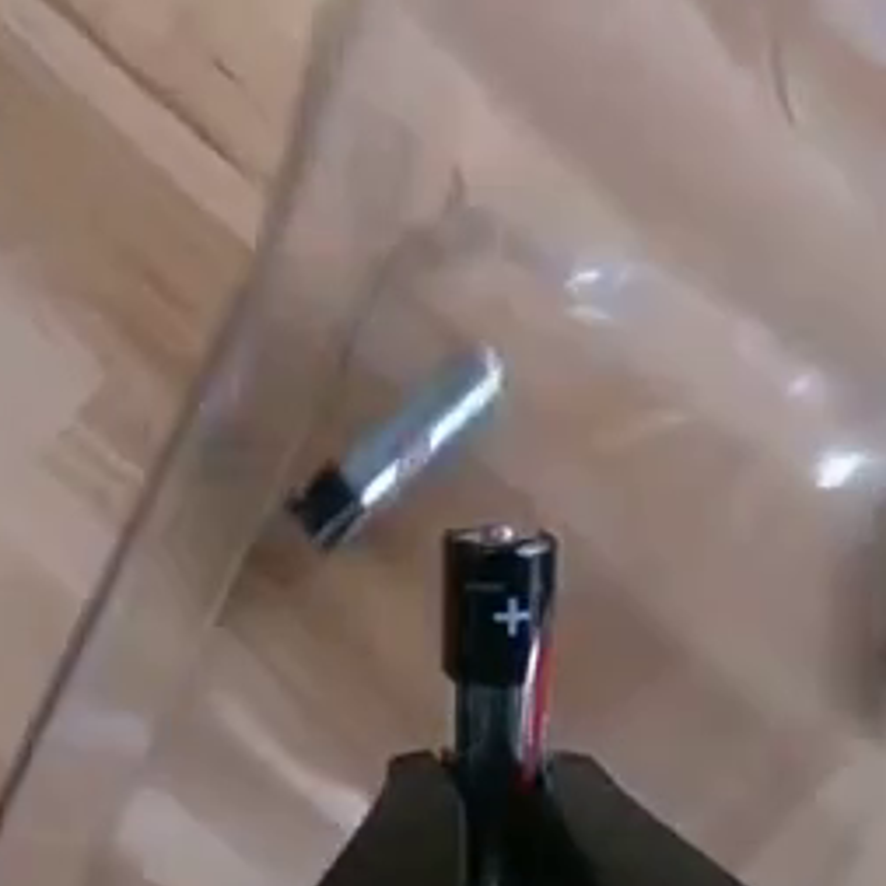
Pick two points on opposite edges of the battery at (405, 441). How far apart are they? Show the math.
Real size: about 5.5 cm
Opposite edges: (306, 527), (499, 361)
Size in pixels = sqrt((499 - 306)^2 + (527 - 361)^2) = 255 px
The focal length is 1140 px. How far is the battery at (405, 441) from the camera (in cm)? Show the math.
Distance = focal length * real size / size in pixels = 1140 * 5.5 / 255 = 24.6 cm
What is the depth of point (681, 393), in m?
0.242
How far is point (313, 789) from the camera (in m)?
0.241
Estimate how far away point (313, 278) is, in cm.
23.6
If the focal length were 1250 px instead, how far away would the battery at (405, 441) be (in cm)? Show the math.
Distance = focal length * real size / size in pixels = 1250 * 5.5 / 255 = 27.0 cm
